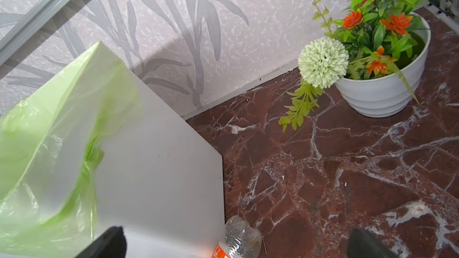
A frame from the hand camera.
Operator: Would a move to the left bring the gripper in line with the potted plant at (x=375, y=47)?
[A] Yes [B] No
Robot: [B]
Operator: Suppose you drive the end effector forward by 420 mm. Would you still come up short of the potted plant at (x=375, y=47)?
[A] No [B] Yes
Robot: [A]
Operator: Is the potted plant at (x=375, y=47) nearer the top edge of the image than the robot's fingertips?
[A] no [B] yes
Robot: [B]
